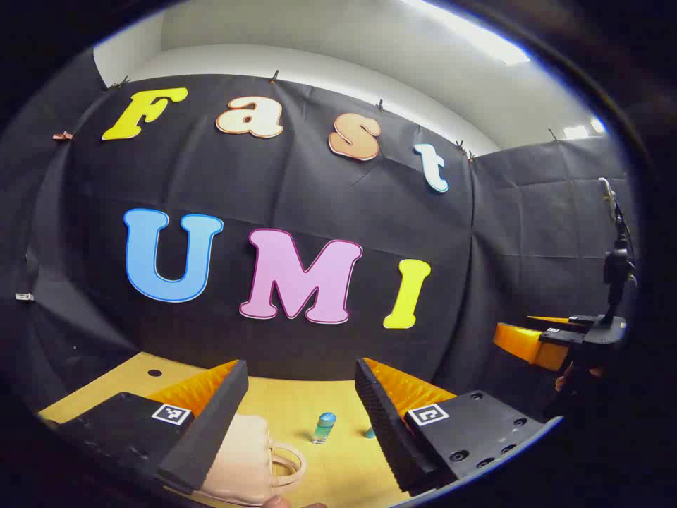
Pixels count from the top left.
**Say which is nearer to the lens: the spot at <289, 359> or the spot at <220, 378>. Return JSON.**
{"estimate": "spot at <220, 378>"}

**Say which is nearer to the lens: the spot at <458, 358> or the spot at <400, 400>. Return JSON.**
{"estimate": "spot at <400, 400>"}

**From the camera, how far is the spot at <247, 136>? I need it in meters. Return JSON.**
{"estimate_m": 0.619}

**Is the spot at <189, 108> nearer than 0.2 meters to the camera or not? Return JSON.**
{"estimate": false}

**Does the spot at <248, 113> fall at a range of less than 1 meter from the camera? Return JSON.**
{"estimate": true}

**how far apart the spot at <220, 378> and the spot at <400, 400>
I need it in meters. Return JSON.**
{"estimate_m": 0.097}

